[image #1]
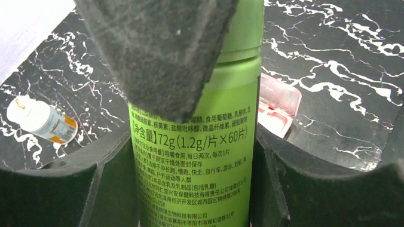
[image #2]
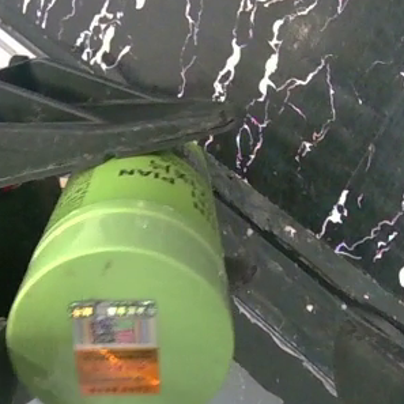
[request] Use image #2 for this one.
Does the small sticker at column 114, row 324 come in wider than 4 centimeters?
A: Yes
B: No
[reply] B
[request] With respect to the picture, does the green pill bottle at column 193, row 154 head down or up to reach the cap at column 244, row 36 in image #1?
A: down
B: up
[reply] B
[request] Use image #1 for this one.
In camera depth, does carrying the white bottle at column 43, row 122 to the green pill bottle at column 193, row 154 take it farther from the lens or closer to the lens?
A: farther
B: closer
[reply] B
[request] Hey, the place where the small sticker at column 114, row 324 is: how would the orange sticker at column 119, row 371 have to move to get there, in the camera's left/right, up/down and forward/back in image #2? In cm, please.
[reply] left 0.0 centimeters, up 1.1 centimeters, back 0.5 centimeters
